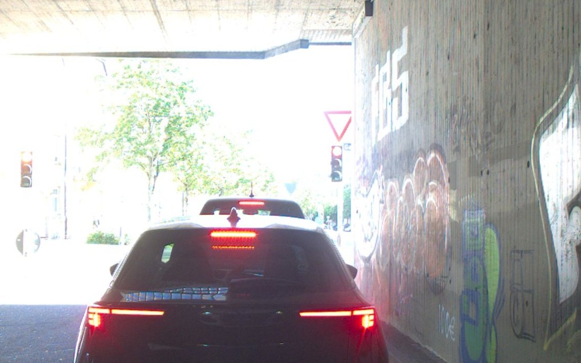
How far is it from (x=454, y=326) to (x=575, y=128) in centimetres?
338

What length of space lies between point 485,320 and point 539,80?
2.30m

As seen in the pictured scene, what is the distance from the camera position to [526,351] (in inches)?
252

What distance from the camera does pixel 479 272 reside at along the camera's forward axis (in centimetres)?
768

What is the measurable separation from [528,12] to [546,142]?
3.43 ft

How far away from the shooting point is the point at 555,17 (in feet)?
19.5

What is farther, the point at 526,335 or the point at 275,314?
the point at 526,335

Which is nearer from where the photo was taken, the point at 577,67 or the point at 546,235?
the point at 577,67

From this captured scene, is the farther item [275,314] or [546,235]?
[546,235]

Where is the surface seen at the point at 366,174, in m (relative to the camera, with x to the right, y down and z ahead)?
(1.32, -0.11, 14.52)

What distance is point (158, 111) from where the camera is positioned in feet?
177

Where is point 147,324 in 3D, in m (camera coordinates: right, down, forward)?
(-0.74, 0.71, 4.32)

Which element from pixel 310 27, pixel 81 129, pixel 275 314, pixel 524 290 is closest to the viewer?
pixel 275 314

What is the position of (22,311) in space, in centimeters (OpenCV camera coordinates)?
(-442, 204, 1367)

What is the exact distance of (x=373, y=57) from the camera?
13797 millimetres

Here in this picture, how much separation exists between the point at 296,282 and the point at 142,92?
4995 cm

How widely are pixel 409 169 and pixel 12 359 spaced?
17.5 ft

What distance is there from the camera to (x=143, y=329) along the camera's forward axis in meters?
4.30

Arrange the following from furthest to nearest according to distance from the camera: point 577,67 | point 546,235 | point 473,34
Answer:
point 473,34, point 546,235, point 577,67

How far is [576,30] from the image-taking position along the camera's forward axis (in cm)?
561

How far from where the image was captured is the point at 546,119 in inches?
243

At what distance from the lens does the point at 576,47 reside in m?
5.63

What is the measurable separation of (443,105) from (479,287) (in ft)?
7.31
